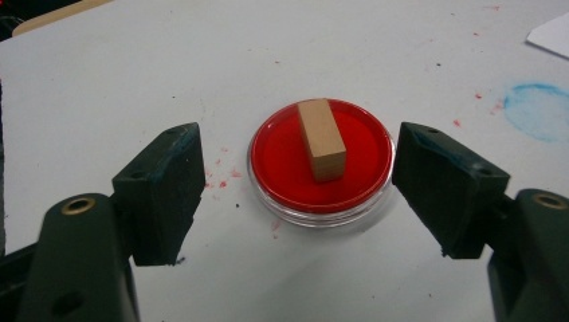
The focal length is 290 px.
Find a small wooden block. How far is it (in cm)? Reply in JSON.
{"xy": [321, 137], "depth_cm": 13.3}
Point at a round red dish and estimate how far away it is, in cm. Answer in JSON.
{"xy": [282, 168], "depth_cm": 15.3}
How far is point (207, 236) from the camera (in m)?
0.150
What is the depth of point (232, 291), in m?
0.133
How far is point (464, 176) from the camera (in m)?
0.074
